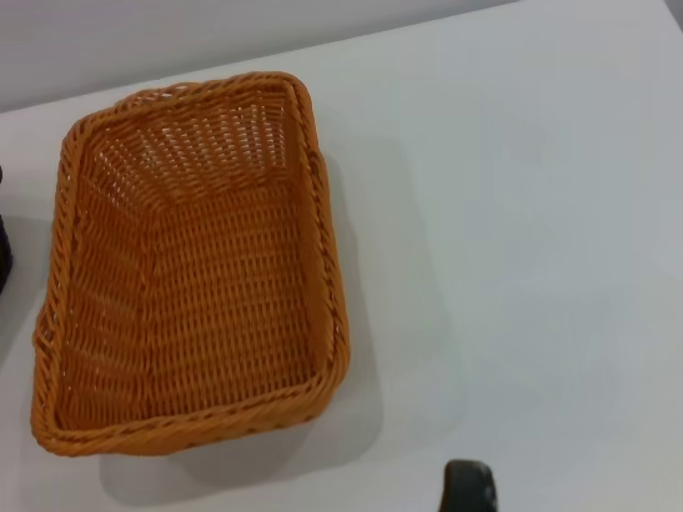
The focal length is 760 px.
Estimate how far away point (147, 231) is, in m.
0.63
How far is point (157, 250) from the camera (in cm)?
62.0
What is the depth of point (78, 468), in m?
0.53
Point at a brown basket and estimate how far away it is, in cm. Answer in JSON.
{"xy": [192, 324], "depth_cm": 57.6}
